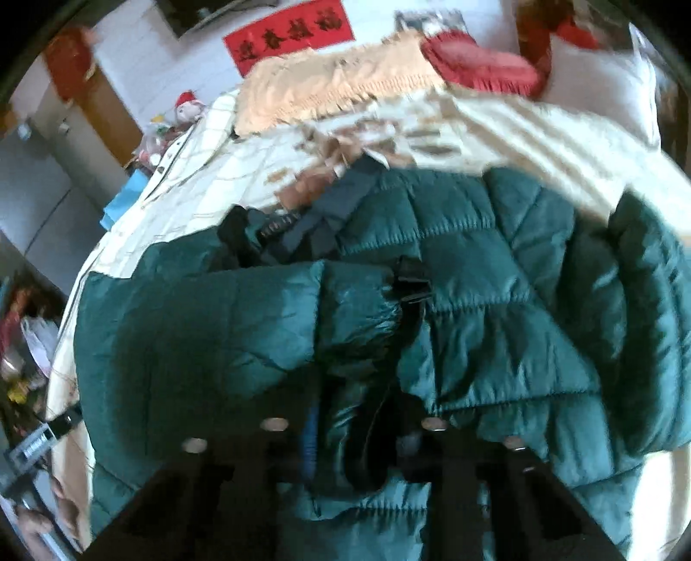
From this vantage point, how far off is the surface at [381, 127]?
Close to 13.1 inches.
distance from camera to the surface at [419, 211]?
Around 6.5 inches.
Give the depth of the surface at [546, 389] relative to the camera.
Maybe 3.7 inches.
Which is further off, the surface at [170, 216] or the surface at [360, 172]?
The surface at [170, 216].
Distance from the surface at [381, 127] to the surface at [360, 172]?
The distance is about 8.7 inches.
